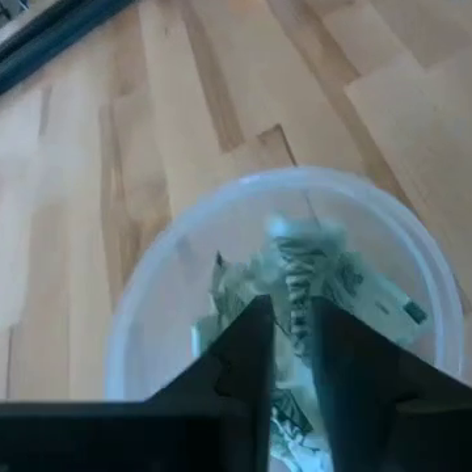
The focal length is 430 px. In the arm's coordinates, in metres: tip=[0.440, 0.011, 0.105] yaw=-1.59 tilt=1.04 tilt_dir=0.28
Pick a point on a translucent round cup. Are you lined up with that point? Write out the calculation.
Translucent round cup: pixel (157, 296)
Spot straight below the gripper: (305, 327)
Error right in the image ≈ -0.052 m
Error up in the image ≈ 0.022 m
Image right, in the arm's axes = (cos(yaw), sin(yaw)) = (cos(-1.59), sin(-1.59)) = (-0.019, -1.000)
Image up, in the arm's axes = (-sin(yaw), cos(yaw)) = (1.000, -0.019)
Move = error right · image right + error up · image up = -0.052 · (-0.019, -1.000) + 0.022 · (1.000, -0.019) = (0.023, 0.052) m
New position = tip + move = (0.440, 0.011) + (0.023, 0.052) = (0.463, 0.063) m
Distance to move = √(0.023² + 0.052²) = 0.057 m
Lined up (within 0.02 m)? 0.057 ≥ 0.02, so no
